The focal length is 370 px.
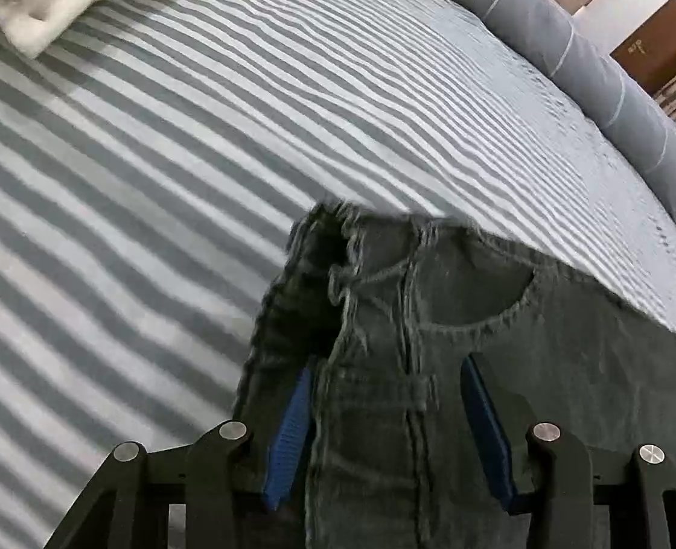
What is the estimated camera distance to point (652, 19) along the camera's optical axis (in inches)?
64.10

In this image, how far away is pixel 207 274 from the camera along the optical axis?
125 mm

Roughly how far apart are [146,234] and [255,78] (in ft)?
0.37

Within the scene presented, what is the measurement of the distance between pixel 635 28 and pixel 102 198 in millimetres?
3589

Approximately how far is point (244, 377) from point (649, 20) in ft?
11.90

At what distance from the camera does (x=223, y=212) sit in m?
0.14

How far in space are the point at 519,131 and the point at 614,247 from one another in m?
0.17

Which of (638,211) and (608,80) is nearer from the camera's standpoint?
(638,211)

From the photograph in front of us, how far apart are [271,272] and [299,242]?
1.6 centimetres

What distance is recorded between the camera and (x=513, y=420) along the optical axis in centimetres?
7.7

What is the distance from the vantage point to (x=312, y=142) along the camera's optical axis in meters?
0.18

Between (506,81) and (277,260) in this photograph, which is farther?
(506,81)

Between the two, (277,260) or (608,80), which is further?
(608,80)

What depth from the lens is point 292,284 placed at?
12.6cm

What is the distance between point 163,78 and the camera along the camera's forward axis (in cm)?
15.2

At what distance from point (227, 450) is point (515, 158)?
31.0 cm

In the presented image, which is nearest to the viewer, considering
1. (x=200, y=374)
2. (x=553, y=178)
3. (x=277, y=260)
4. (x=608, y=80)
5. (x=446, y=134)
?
(x=200, y=374)

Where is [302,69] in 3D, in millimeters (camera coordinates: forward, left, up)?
(202, 25, 125)

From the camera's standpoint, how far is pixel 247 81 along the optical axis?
0.578ft

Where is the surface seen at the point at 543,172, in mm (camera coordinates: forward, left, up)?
(303, -193, 97)

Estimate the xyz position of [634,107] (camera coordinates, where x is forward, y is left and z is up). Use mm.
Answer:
(567, -650, 376)

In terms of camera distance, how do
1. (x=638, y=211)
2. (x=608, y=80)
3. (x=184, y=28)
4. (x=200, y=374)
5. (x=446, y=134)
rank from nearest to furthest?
(x=200, y=374) < (x=184, y=28) < (x=446, y=134) < (x=638, y=211) < (x=608, y=80)

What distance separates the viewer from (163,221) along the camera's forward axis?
125 millimetres
